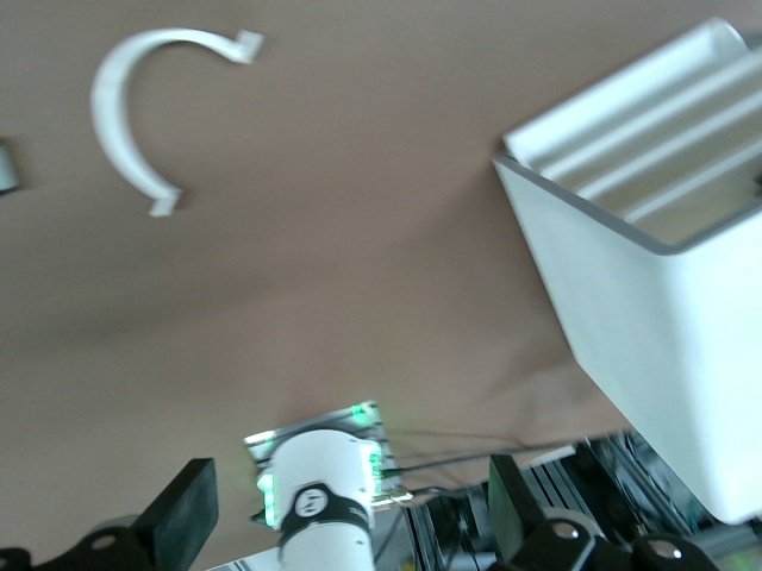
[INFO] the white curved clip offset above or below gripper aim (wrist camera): 23.1 cm up
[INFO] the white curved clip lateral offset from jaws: 23.5 cm to the left
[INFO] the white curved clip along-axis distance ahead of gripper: 26.8 cm
